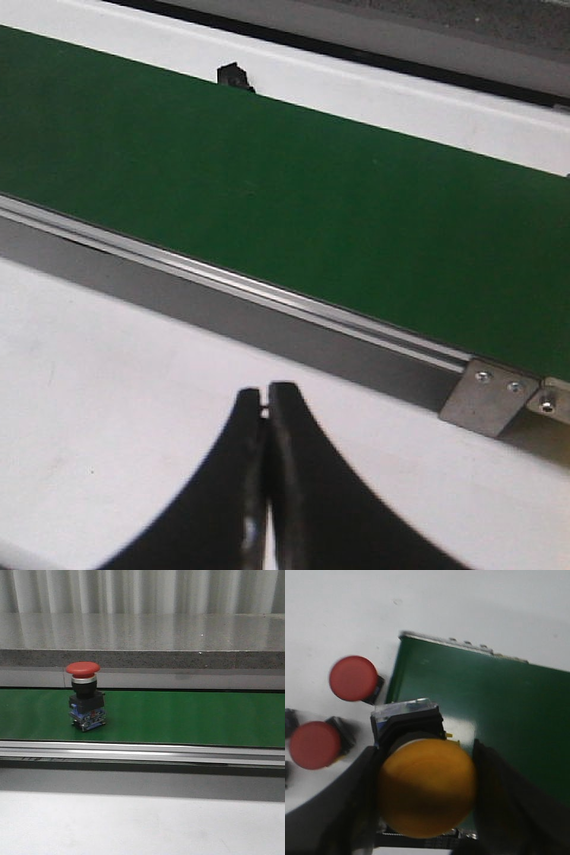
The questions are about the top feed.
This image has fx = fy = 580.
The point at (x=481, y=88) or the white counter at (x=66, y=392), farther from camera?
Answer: the point at (x=481, y=88)
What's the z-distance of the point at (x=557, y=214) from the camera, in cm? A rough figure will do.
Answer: 35cm
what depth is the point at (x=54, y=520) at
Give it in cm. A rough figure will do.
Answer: 30cm
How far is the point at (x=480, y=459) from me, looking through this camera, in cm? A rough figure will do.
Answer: 33cm
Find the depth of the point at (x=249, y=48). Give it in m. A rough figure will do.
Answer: 0.55m
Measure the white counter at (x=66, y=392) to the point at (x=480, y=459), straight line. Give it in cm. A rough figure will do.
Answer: 24cm
